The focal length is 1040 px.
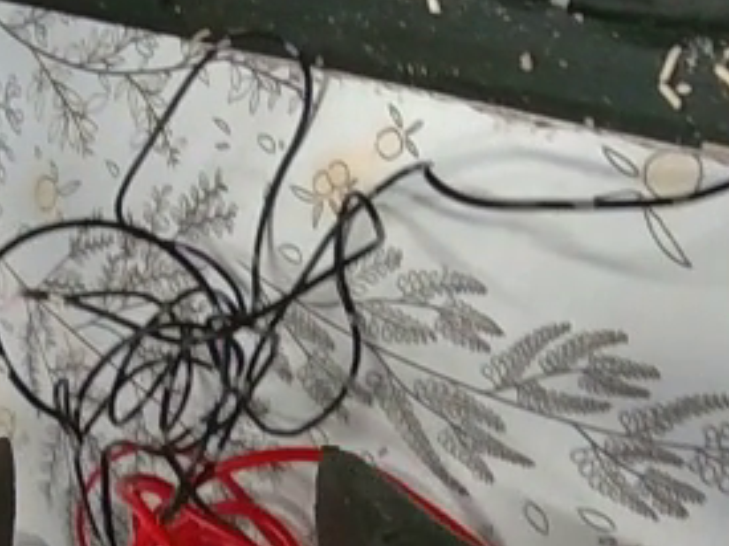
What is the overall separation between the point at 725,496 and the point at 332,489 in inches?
2.42

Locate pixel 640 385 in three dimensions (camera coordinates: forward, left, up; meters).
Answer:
(0.166, -0.041, -0.017)

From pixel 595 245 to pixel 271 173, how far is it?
0.07 meters

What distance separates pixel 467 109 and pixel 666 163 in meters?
0.04

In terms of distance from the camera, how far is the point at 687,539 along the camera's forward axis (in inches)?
6.33

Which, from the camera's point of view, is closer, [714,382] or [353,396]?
[714,382]

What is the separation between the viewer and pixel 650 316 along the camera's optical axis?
0.543 ft

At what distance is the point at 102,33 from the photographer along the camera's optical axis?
9.78 inches

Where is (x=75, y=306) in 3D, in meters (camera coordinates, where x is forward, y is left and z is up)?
(0.253, 0.072, -0.008)

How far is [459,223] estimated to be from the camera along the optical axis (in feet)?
0.61

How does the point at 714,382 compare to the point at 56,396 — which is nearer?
the point at 714,382

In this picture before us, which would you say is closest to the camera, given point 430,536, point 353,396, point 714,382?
point 430,536

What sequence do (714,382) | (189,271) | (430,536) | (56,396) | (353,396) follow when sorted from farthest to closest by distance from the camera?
(56,396), (189,271), (353,396), (714,382), (430,536)

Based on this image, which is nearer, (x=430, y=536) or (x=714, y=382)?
(x=430, y=536)

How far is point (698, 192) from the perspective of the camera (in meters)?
0.16

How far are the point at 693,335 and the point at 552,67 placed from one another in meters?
0.05

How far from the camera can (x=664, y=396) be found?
164 millimetres

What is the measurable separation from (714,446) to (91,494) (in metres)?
0.15

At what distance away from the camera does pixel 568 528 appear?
0.565ft

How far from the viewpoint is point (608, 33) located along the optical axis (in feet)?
0.59

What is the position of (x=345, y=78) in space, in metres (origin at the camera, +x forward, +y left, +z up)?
(0.203, 0.004, 0.037)

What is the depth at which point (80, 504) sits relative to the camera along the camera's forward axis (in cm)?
25.1

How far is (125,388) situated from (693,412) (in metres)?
0.13
